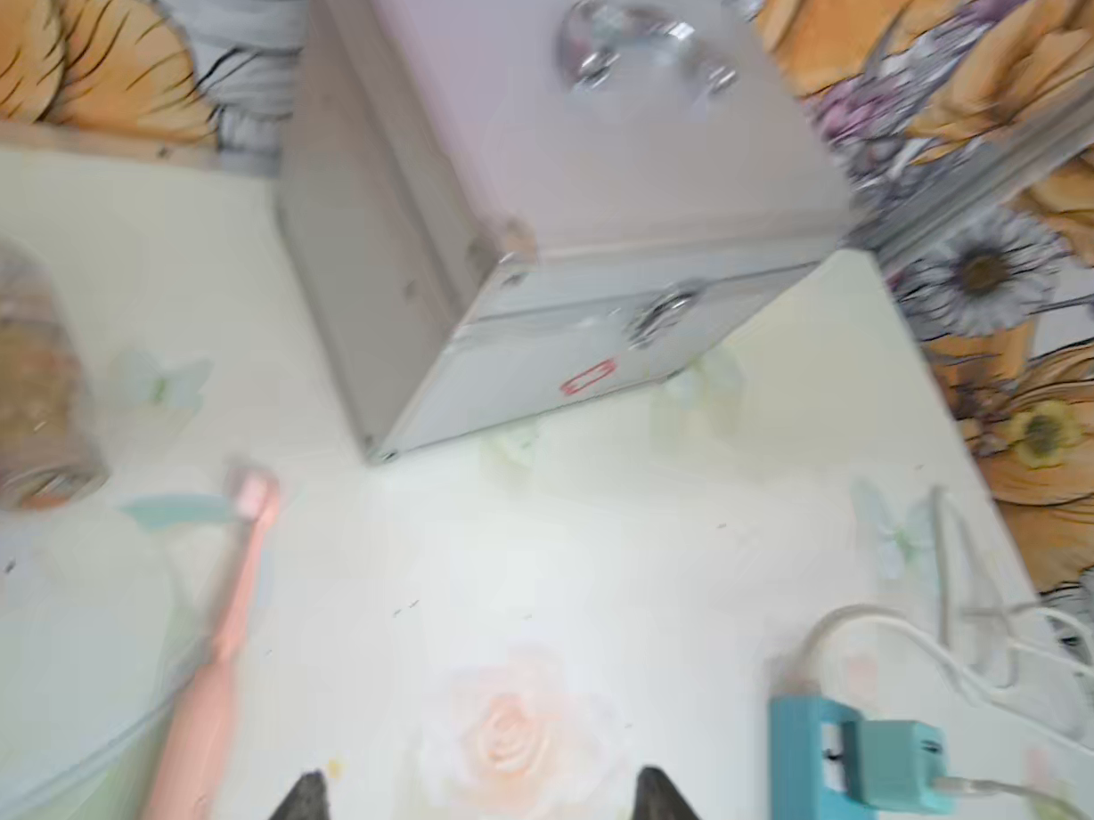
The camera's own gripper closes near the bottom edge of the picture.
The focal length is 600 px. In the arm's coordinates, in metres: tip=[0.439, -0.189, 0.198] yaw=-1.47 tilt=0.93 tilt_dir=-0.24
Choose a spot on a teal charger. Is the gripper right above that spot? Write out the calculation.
Teal charger: at (891, 764)
Going straight down, the gripper lands at: (304, 758)
Offset right in the picture ≈ 0.303 m
Offset up in the picture ≈ -0.006 m
Picture right, in the arm's axes = (cos(yaw), sin(yaw)) = (cos(-1.47), sin(-1.47)) = (0.101, -0.995)
Picture up, in the arm's axes = (-sin(yaw), cos(yaw)) = (0.995, 0.101)
Move = offset right · picture right + offset up · picture up = 0.303 · (0.101, -0.995) + (-0.006) · (0.995, 0.101) = (0.025, -0.302) m
Goal = tip + move = (0.439, -0.189) + (0.025, -0.302) = (0.464, -0.491) m
Distance to move = √(0.025² + (-0.302)²) = 0.303 m
Lined up (within 0.02 m)? 0.303 ≥ 0.02, so no
